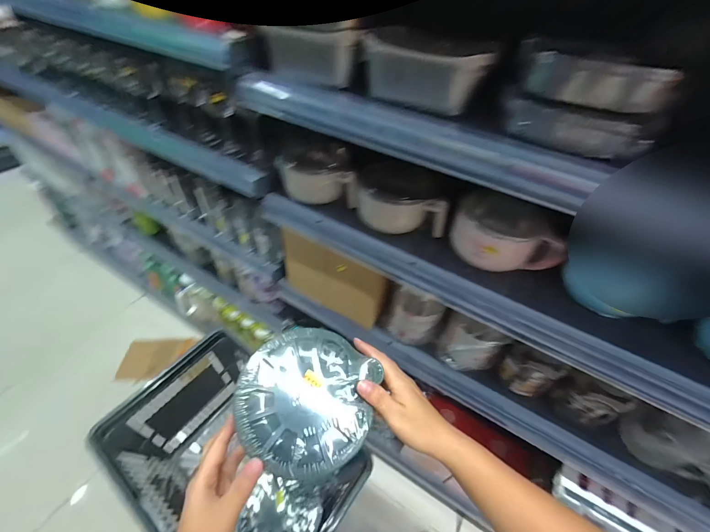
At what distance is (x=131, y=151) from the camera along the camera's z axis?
0.908m

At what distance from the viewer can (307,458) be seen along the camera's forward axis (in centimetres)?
30.6

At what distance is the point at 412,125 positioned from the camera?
0.474 metres

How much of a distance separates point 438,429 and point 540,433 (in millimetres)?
486

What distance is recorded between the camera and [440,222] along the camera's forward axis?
592 mm

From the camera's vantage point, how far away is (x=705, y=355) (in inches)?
18.31

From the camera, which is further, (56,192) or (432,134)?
(56,192)

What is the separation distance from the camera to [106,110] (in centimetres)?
85.9

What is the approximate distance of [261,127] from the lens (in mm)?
657

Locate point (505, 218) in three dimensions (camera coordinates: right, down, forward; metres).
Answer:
(0.278, -0.088, 0.569)

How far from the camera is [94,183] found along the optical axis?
125.1cm

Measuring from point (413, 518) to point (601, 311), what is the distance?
96.7 cm

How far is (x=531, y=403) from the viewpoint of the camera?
689mm

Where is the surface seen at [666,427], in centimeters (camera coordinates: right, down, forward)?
(55.7, 28.9, 55.2)

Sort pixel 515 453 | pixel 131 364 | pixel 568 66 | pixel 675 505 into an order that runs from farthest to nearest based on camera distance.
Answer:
pixel 131 364 → pixel 515 453 → pixel 675 505 → pixel 568 66

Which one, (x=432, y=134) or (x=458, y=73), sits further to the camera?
(x=432, y=134)

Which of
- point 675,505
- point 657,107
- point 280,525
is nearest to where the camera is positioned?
point 657,107

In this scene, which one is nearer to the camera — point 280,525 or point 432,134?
point 432,134

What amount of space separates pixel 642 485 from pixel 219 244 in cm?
114.5

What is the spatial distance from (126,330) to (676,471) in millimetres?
2692

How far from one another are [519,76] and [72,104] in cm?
122.3

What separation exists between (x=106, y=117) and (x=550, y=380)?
50.88 inches

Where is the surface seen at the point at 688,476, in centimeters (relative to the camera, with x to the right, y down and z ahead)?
(59.1, 37.3, 54.7)
